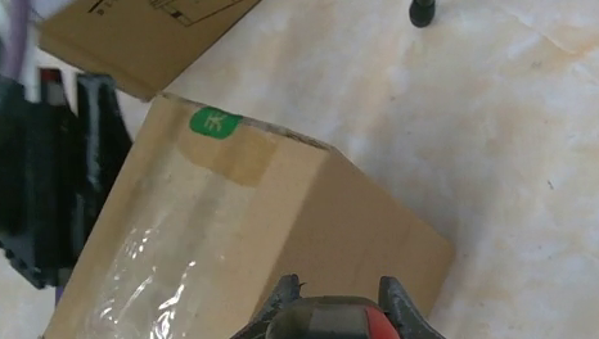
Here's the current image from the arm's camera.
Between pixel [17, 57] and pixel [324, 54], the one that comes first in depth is pixel [17, 57].
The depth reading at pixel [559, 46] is 0.352 meters.
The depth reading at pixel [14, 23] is 0.233 meters.
